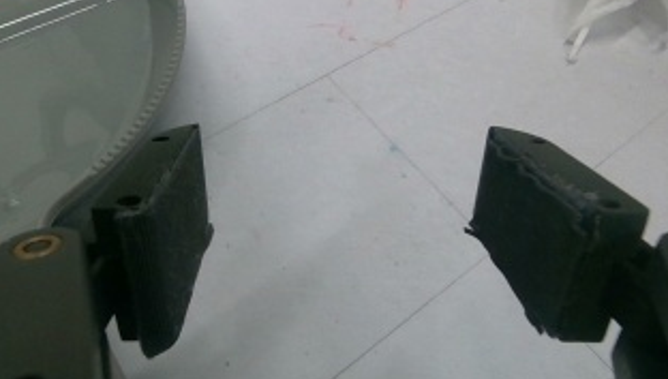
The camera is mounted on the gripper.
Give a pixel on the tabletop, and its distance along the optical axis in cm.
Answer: (375,300), 14.4 centimeters
